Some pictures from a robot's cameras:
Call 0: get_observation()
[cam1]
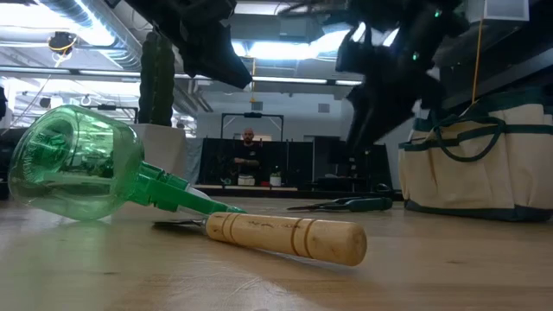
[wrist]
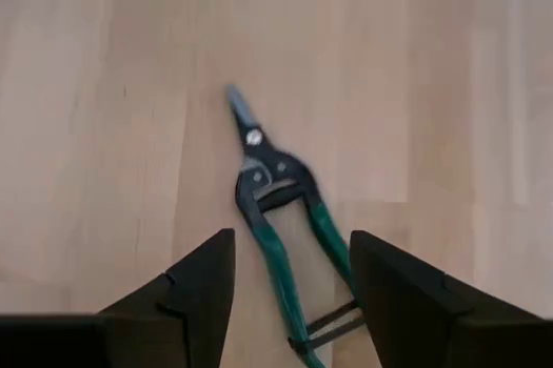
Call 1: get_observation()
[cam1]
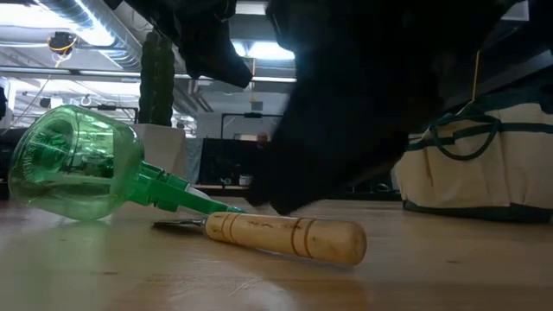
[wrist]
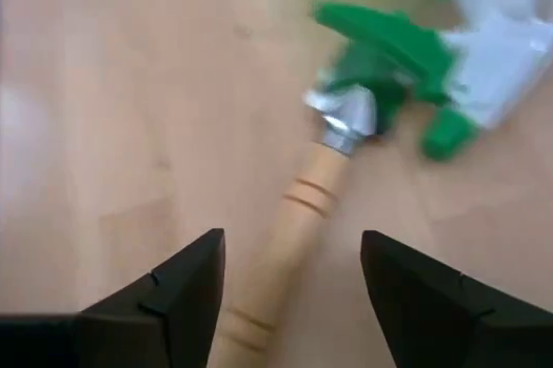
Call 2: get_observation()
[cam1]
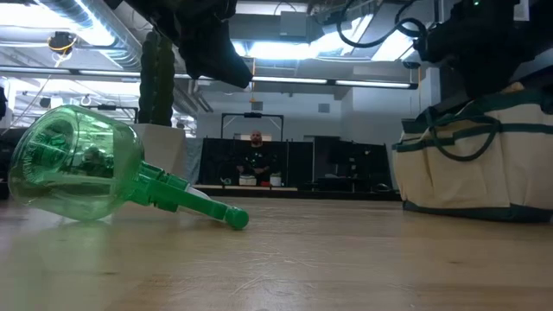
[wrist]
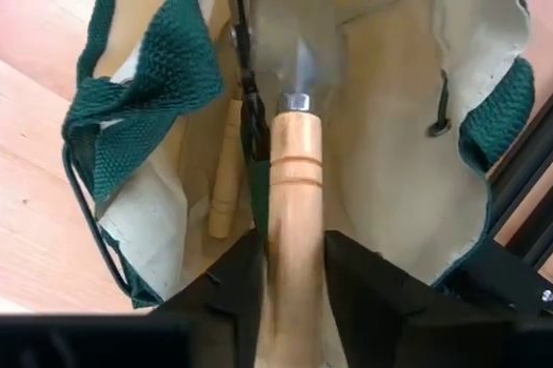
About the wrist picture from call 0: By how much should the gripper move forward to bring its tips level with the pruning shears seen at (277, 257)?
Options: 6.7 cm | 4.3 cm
6.7 cm
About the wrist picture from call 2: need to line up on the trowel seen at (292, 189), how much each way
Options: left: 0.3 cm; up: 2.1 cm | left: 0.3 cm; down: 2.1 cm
left: 0.3 cm; up: 2.1 cm
